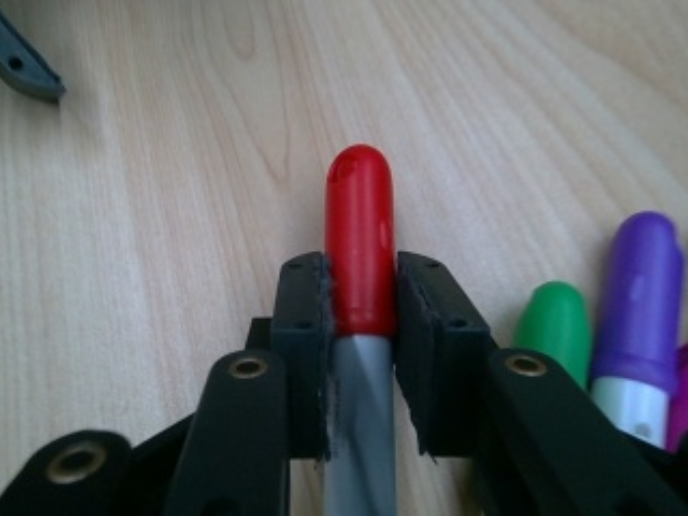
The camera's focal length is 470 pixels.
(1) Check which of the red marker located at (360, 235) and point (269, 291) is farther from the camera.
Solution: point (269, 291)
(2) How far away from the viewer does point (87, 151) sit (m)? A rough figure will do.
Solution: 0.13
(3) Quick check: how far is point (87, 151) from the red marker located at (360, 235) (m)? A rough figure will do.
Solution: 0.09
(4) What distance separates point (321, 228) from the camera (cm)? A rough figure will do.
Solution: 13
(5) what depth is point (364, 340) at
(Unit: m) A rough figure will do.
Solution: 0.09
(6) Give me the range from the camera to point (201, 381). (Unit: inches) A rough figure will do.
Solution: 4
